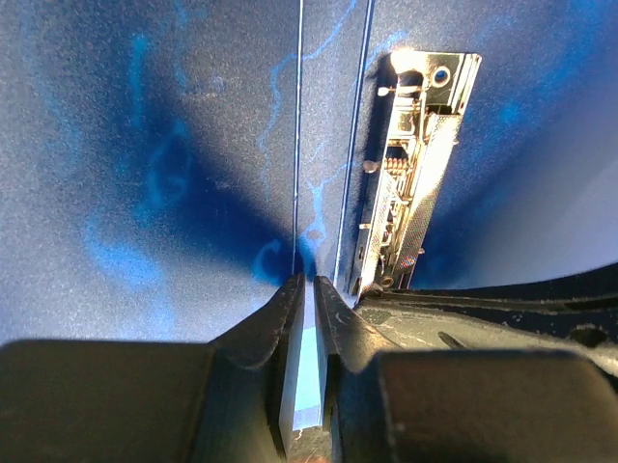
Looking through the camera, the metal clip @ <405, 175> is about 0.13 meters away.
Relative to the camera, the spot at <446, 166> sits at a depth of 0.13 meters.
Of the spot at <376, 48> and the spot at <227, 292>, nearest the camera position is the spot at <376, 48>.
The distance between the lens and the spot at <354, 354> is 0.07 meters.
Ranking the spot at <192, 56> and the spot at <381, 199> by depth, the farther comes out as the spot at <381, 199>.
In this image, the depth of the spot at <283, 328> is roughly 0.09 meters.
